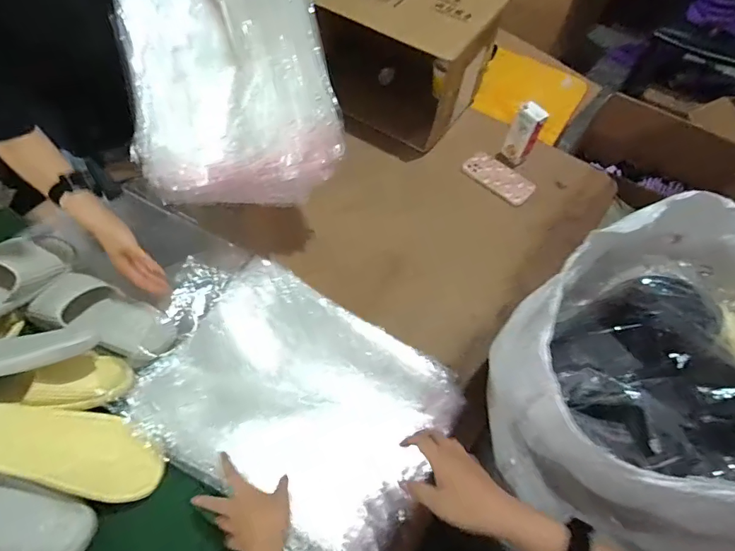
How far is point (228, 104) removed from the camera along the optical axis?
74.2 centimetres

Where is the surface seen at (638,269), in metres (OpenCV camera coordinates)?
(0.373, -0.008, 0.593)

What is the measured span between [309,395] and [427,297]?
0.478 m

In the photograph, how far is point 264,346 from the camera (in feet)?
2.279

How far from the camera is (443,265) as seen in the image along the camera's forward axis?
1033 mm

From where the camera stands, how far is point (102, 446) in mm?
599

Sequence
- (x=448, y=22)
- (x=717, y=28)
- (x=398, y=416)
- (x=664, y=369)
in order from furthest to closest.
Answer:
(x=717, y=28)
(x=448, y=22)
(x=398, y=416)
(x=664, y=369)

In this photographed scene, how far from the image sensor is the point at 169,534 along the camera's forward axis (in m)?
0.591

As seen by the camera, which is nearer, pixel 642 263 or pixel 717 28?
pixel 642 263

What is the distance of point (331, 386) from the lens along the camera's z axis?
2.246 ft

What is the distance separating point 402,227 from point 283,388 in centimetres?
53.3

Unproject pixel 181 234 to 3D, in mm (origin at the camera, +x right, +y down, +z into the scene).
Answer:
(-378, -83, 879)

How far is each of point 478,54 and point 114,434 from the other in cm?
93.9

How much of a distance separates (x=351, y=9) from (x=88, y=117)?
55.3 centimetres

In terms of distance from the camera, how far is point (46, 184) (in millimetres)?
675

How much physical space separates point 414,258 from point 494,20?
52.2 centimetres

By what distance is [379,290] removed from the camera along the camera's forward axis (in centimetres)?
111.2

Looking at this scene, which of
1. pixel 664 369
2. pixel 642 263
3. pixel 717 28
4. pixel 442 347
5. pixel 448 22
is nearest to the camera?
pixel 664 369

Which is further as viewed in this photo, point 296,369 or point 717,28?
point 717,28

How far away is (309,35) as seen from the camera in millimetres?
696

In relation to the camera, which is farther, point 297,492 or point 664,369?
point 297,492

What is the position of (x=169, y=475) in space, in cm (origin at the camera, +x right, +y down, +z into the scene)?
(-27.9, 28.2, 61.0)

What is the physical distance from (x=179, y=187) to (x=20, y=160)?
0.740 ft
